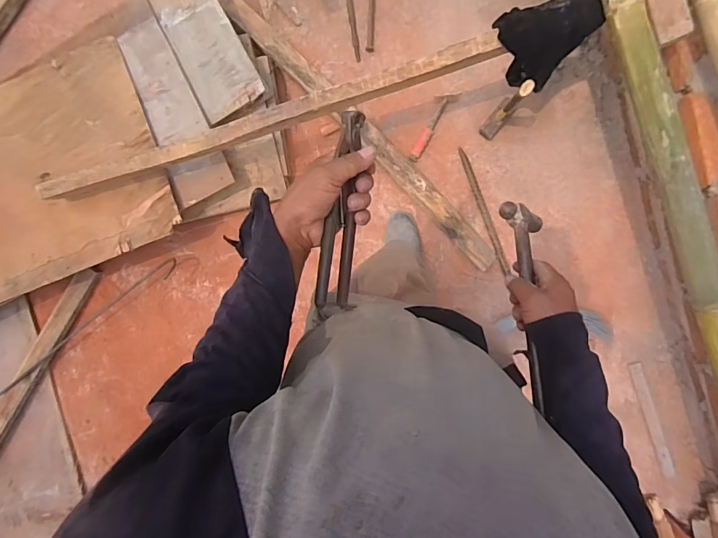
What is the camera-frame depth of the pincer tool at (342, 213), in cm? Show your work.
Edge pixels: (342, 113), (327, 316)
Physical size parallel to the image plane ≈ 23.6 cm
Size in the image = √((342 - 327)² + (316 - 113)²) = 204 px
Focal length ≈ 440 px
Distance = focal length · physical size / size in the image = 440 · 23.6 / 204 = 50.9 cm
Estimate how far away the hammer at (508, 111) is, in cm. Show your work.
Edge pixels: (532, 79), (482, 136)
Physical size parallel to the image plane ≈ 20.5 cm
Size in the image = √((532 - 482)² + (136 - 79)²) = 76 px
Distance = focal length · physical size / size in the image = 440 · 20.5 / 76 = 118.7 cm
